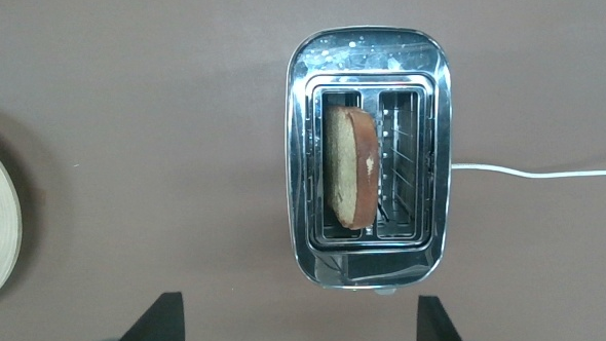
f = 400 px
Query: tcp to the bread seen at (349, 167) along the approach axis, how far
Answer in inches.
Result: Approx. 6.9 inches.
Query: I want to know the distance between the gripper fingertips and the toaster seen at (436, 159). Answer in inches.
Result: It's 9.5 inches.
Query: With a tolerance of 0.9 inches, is the gripper pointed at the bread seen at (349, 167)?
Result: No
